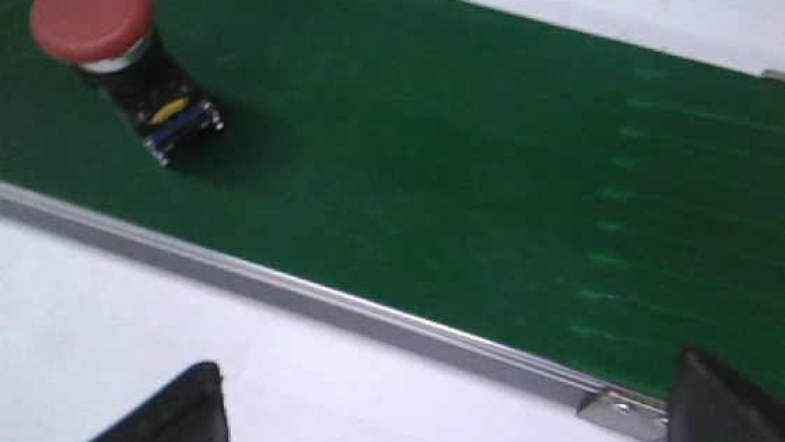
Query: Which direction, right or left, would you tug the red cap located at 91,13 to get it nearer the middle of the image?
Result: right
Query: Suppose the red cap located at 91,13 gets bumped leftward in the photo. Does that move it toward the centre?
Result: no
